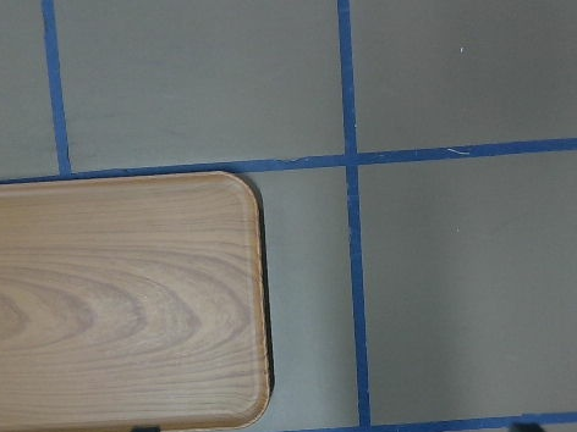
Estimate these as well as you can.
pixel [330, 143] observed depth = 48.3 cm
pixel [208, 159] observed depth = 48.4 cm
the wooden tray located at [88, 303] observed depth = 49.1 cm
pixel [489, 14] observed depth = 47.6 cm
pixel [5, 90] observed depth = 48.1 cm
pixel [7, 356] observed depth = 49.4 cm
